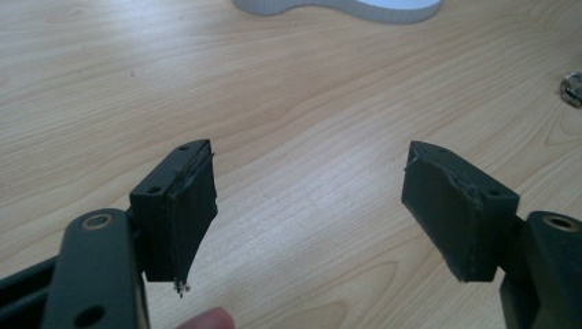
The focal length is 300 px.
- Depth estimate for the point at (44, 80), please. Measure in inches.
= 8.1
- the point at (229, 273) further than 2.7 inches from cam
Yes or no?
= Yes.
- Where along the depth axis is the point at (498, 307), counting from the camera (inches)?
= 6.5
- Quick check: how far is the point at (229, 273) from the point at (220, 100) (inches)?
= 4.8
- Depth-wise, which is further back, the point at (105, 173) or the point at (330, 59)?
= point at (330, 59)
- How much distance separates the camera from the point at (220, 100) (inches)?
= 8.6
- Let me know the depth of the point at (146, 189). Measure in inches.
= 2.9
